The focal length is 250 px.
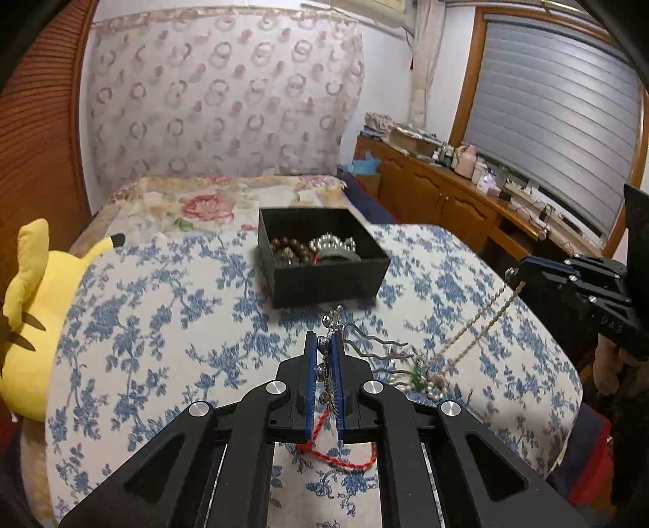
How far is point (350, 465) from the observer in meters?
0.148

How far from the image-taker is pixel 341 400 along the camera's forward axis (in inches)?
3.02

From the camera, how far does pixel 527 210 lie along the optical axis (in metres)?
1.160

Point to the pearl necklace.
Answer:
[492, 320]

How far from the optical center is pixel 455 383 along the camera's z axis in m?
0.217

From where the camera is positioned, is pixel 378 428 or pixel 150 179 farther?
pixel 150 179

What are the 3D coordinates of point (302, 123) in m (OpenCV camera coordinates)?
(-0.180, -1.283, 1.809)

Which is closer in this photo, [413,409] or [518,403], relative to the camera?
[413,409]

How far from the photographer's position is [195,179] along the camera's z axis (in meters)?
1.170

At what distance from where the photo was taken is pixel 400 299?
12.10 inches

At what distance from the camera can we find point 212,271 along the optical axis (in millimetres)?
287

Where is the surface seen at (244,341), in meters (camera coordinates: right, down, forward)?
(-0.075, 0.061, 0.222)

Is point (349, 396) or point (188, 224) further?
point (188, 224)

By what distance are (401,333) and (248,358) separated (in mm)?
163

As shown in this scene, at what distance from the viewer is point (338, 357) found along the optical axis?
0.321ft

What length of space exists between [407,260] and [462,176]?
1.539 metres

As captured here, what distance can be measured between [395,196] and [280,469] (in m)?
1.910

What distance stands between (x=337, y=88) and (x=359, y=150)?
0.632 metres

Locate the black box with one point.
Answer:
(321,260)
